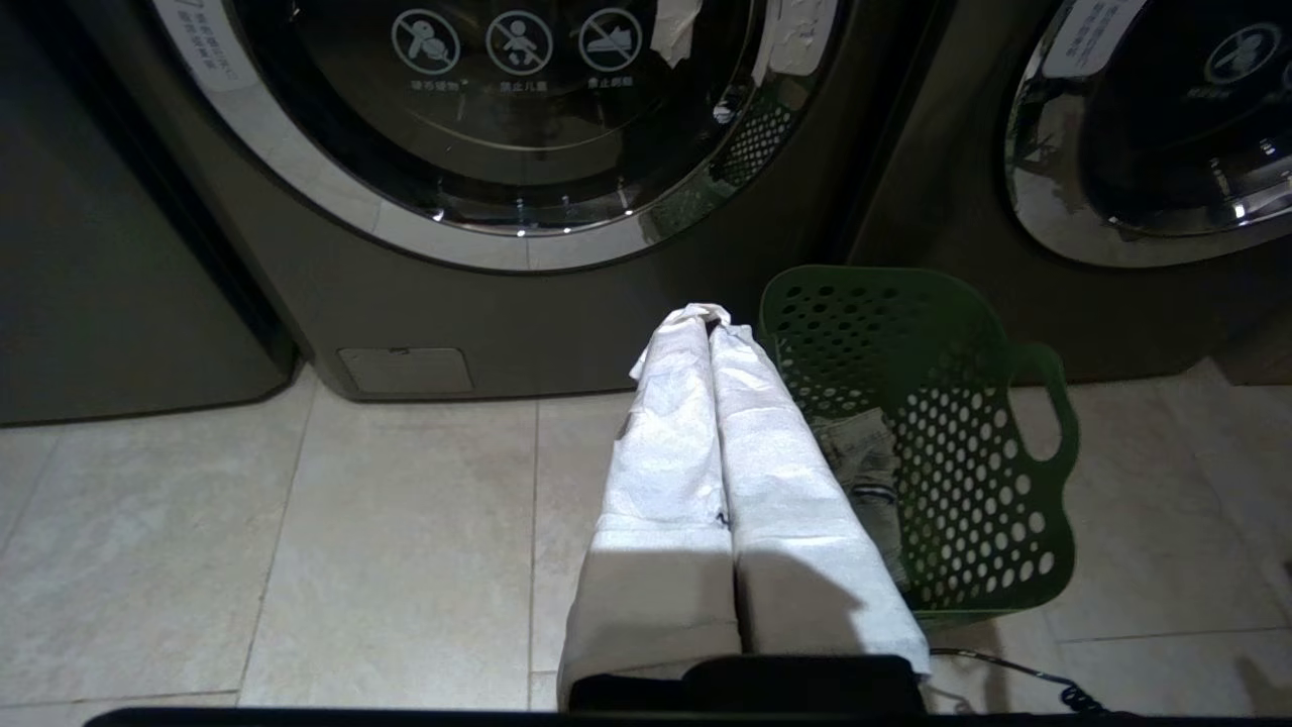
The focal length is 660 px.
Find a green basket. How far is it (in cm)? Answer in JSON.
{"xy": [881, 336], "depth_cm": 82.6}
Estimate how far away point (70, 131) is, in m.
0.559
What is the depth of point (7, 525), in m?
0.825
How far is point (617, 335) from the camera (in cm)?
86.2
